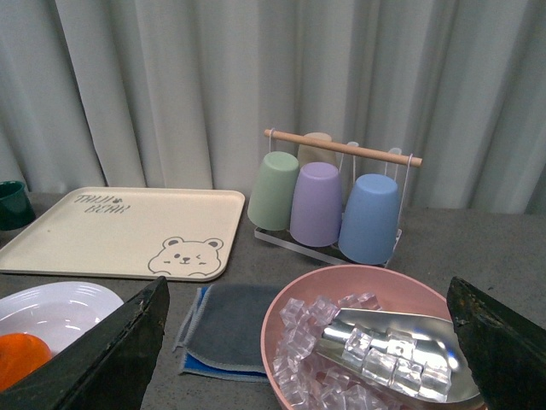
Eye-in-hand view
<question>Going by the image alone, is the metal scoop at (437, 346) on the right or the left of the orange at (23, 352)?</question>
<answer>right</answer>
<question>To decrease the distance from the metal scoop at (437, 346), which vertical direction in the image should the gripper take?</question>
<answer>down</answer>
